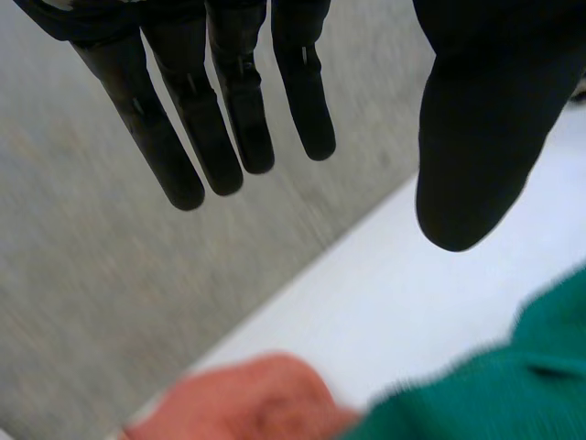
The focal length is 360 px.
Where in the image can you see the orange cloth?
[248, 399]

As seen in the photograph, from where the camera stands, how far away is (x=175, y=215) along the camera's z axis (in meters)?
0.51

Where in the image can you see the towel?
[494,386]
